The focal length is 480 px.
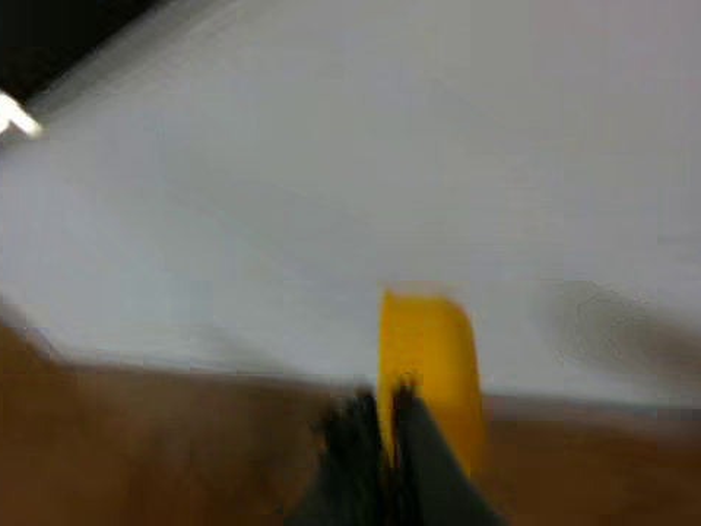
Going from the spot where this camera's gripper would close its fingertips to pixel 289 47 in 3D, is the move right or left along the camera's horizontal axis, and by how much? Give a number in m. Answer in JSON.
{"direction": "left", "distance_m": 0.040}

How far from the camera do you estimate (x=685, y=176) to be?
0.753 ft

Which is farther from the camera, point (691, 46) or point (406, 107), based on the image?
point (406, 107)

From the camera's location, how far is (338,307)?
434 millimetres

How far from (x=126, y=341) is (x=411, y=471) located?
75.6 centimetres

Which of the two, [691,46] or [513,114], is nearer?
[691,46]

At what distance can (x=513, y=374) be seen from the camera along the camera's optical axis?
0.393 meters

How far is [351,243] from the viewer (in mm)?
367

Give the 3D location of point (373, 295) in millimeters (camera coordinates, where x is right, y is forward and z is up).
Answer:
(20, 400, -27)

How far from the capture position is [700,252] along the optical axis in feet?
0.827

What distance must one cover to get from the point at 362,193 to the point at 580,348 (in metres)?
0.195

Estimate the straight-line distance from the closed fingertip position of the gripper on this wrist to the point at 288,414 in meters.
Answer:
0.458

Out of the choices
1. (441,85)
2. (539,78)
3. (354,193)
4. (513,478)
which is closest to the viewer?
(539,78)

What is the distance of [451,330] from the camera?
137mm

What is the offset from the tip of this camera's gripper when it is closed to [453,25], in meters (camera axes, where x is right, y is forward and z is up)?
(0.047, 0.137, 0.152)

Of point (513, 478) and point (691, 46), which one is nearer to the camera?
point (691, 46)

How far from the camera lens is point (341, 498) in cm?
6.3

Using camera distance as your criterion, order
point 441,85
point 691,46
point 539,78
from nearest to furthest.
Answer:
point 691,46, point 539,78, point 441,85

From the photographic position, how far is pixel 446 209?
1.010 feet

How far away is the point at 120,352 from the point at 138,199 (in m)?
0.430

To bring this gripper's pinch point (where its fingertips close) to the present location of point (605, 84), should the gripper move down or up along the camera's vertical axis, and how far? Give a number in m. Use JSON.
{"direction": "up", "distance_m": 0.120}

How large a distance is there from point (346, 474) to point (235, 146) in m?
0.316

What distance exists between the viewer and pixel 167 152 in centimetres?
38.9

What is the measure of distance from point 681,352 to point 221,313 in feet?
1.423

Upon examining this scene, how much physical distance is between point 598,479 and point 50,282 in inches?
28.56

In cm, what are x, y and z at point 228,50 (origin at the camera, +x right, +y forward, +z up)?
(-7.6, 29.9, 13.3)

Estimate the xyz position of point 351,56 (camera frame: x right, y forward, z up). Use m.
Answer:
(0.001, 0.266, 0.117)
